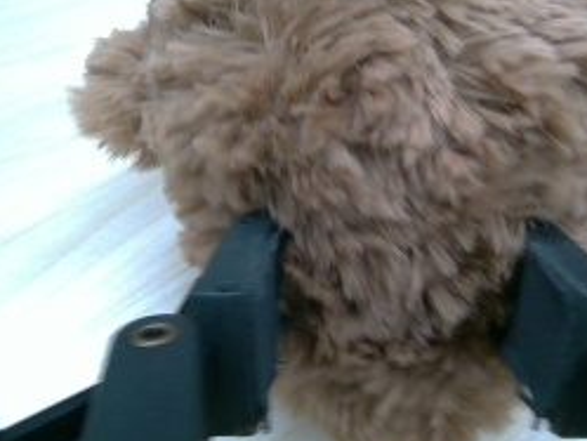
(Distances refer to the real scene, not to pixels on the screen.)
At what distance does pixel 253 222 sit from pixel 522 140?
0.05 metres

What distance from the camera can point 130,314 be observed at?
18.1 cm

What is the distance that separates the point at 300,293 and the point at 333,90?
3.5 centimetres

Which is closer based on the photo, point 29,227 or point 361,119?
point 361,119

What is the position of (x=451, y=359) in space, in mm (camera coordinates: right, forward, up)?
(28, 89, -25)

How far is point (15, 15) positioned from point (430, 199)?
312mm

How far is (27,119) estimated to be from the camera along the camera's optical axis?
250 millimetres

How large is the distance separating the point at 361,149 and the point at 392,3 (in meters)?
0.02

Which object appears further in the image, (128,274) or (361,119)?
(128,274)

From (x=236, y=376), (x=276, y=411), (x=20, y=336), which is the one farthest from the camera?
(x=20, y=336)

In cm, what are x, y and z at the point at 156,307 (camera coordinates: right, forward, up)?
(-4.7, 18.2, -3.0)

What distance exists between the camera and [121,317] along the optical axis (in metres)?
0.18

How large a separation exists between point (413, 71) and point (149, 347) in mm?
55

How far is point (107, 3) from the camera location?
12.36 inches

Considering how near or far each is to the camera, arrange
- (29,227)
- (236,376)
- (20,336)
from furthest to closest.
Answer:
(29,227)
(20,336)
(236,376)

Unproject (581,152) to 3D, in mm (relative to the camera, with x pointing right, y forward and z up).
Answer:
(47, 79, 11)

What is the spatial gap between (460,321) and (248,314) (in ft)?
0.12

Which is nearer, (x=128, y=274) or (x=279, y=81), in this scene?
(x=279, y=81)

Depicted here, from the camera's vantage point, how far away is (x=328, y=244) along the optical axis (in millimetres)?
86

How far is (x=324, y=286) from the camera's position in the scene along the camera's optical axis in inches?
3.45

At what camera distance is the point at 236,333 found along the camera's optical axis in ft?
0.24

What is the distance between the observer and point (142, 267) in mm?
193

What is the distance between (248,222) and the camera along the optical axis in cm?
9.2
